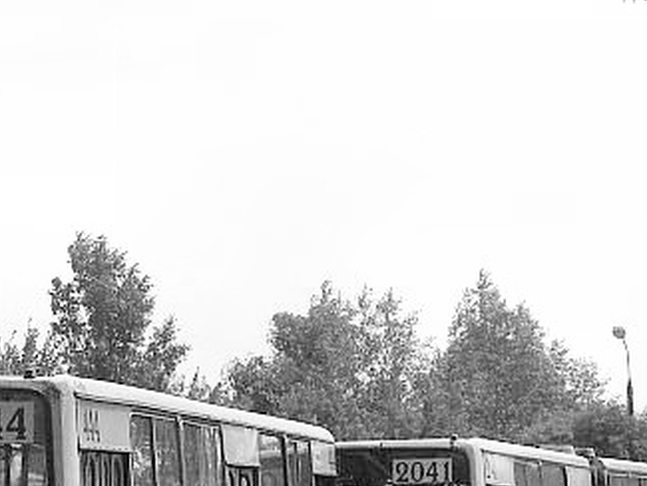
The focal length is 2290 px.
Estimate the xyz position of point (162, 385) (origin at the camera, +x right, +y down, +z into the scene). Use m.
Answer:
(-3.94, 3.48, 55.85)

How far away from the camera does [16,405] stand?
12775mm

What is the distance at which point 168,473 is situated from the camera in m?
15.0

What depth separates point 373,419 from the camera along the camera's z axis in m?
73.0

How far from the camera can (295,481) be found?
19.0 m

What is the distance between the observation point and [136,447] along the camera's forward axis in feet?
46.9

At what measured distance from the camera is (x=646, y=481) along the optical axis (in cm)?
2925

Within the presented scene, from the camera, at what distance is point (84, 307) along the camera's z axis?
56.4 m

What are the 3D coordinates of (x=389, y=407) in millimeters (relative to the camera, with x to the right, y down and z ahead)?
(2152, 5373, 74996)

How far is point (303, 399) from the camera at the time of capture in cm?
7279

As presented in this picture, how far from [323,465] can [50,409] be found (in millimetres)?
7515

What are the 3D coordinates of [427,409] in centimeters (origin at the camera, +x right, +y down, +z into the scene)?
(336, 539, 7437)

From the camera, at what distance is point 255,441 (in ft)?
57.8
